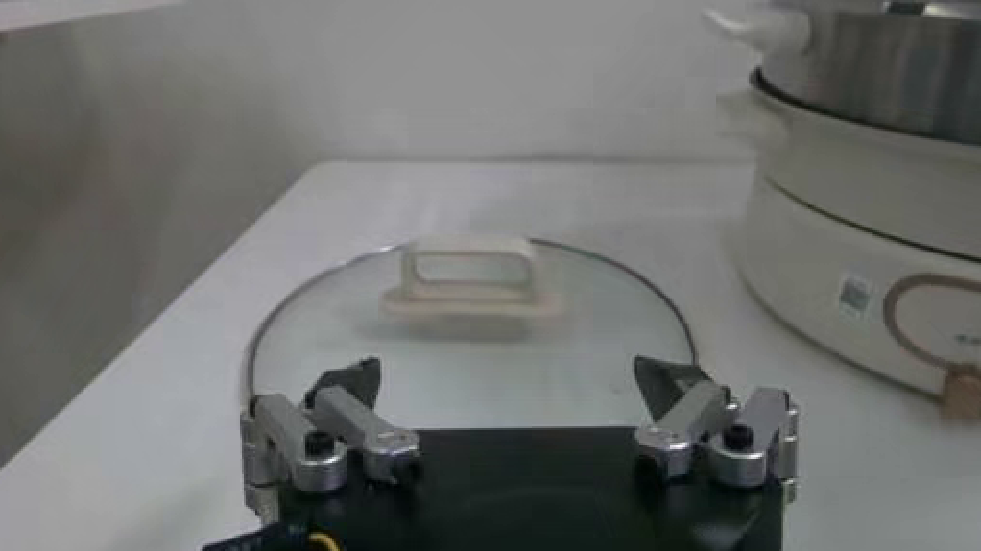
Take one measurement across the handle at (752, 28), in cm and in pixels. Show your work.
Actual span ≈ 5.6 cm
Opposite edges: (711, 28), (811, 28)
Apparent span = 811 - 711 = 100 px
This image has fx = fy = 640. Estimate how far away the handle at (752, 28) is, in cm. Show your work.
Depth = focal length · actual span / apparent span = 640 · 5.6 / 100 = 35.8 cm
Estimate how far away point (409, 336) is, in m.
0.418
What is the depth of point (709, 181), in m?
0.674
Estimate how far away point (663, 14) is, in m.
0.676
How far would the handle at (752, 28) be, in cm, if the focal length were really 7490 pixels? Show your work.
Depth = focal length · actual span / apparent span = 7490 · 5.6 / 100 = 419.4 cm
